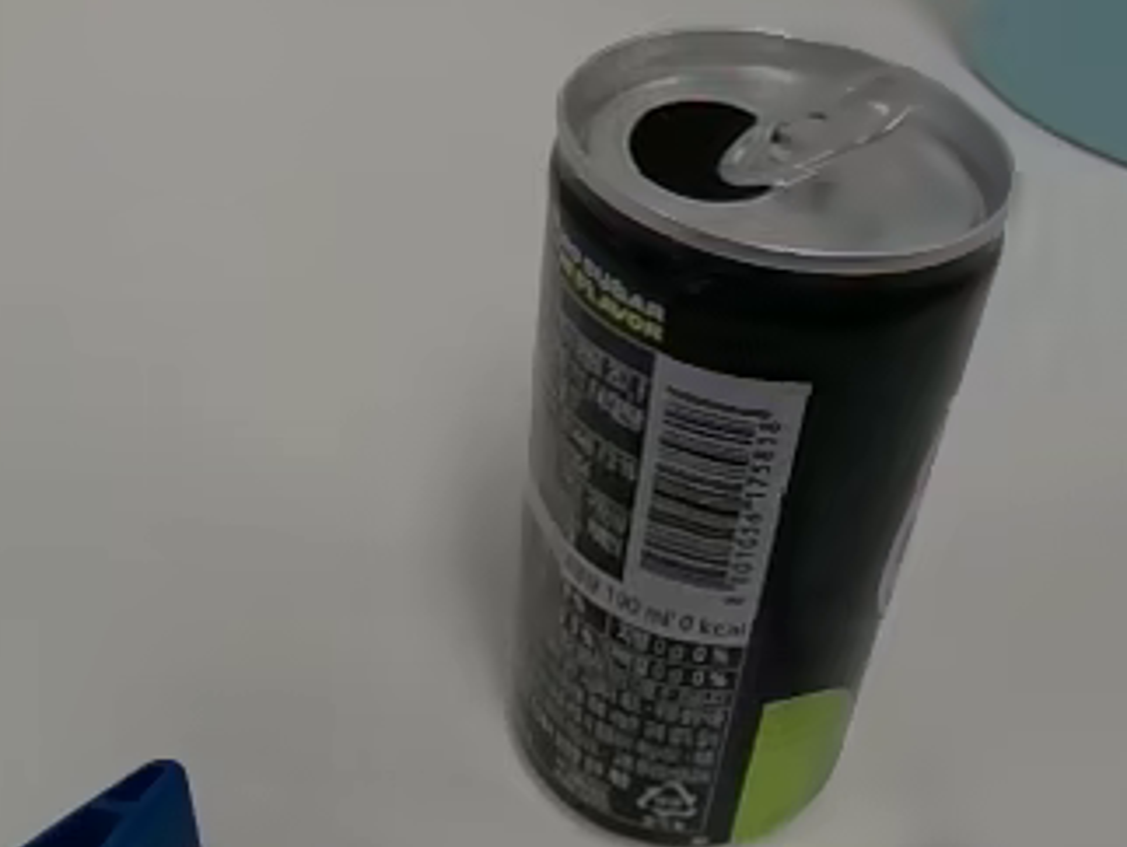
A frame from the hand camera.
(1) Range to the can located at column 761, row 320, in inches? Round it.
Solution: 6
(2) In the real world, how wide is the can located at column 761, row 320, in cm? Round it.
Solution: 5
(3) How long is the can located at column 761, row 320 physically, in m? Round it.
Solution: 0.11
